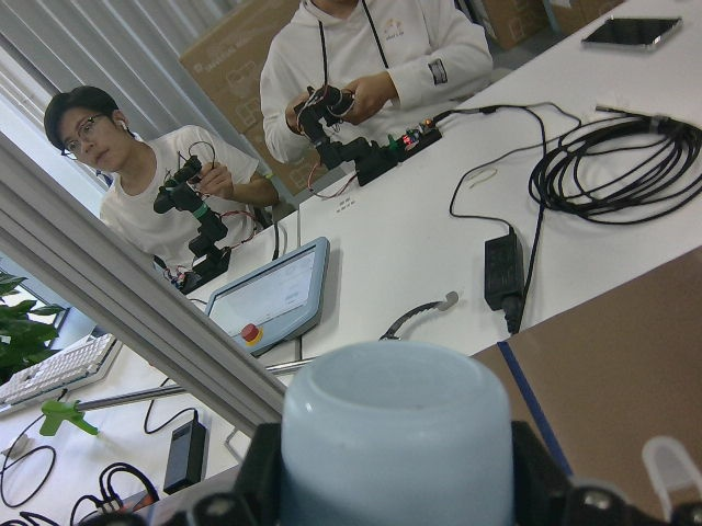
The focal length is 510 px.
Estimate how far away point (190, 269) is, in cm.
123.8
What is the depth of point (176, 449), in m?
0.771
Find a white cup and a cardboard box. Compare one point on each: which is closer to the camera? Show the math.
White cup: at (398, 433), depth ≈ 10.6 cm
Cardboard box: at (225, 60), depth ≈ 262.1 cm
Compare the depths: 10.6 < 262.1
Closer: white cup
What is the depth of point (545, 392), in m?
0.463
